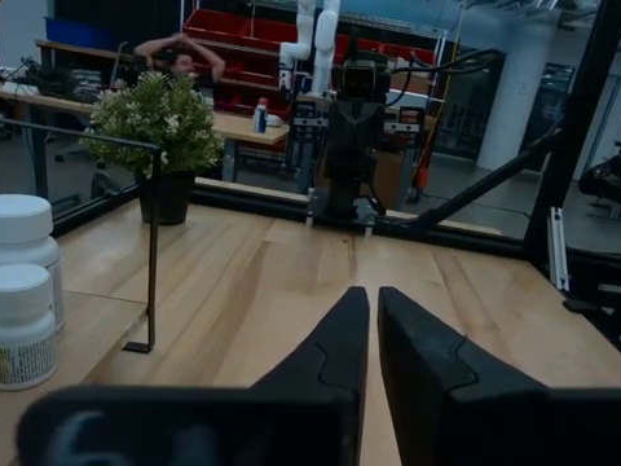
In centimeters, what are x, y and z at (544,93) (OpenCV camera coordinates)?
(291.7, -173.6, 501.7)

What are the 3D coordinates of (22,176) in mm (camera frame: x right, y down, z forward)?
(-2286, -447, 3485)

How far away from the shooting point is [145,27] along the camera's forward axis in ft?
15.135

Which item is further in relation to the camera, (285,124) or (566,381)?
(285,124)

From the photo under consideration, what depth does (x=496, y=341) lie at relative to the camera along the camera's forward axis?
47.1 cm

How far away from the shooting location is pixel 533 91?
197.51 inches

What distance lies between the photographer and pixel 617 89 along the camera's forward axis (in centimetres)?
468.8

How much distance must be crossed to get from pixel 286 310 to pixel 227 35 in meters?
4.838

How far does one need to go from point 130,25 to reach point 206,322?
200.98 inches

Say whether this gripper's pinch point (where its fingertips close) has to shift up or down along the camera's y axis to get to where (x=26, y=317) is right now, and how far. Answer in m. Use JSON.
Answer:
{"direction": "down", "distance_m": 0.029}

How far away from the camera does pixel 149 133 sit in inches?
22.29

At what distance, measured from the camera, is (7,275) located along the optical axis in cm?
24.7

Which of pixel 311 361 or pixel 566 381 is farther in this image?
pixel 566 381

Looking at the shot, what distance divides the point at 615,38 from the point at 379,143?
408 millimetres

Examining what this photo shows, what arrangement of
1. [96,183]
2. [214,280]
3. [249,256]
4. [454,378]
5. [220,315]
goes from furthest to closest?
[96,183], [249,256], [214,280], [220,315], [454,378]

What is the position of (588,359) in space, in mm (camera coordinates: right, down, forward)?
(324, 147, 462)

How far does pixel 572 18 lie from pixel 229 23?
407.2 centimetres

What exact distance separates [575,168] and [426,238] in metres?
0.280

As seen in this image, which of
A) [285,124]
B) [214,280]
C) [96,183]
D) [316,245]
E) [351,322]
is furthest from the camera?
[285,124]

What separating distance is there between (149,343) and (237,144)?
212.4 centimetres

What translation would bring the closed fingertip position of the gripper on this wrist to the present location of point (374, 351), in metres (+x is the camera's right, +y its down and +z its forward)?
(0.047, 0.100, 0.311)

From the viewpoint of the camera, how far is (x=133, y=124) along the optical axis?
22.08 inches

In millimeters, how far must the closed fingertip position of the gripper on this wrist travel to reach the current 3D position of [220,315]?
361

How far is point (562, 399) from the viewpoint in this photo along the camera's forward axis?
0.115ft

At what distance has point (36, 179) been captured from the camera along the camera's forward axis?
9.012 ft

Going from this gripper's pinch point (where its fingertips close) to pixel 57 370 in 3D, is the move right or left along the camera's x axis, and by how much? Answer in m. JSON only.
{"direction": "left", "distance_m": 0.179}

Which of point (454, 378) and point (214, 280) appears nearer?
point (454, 378)
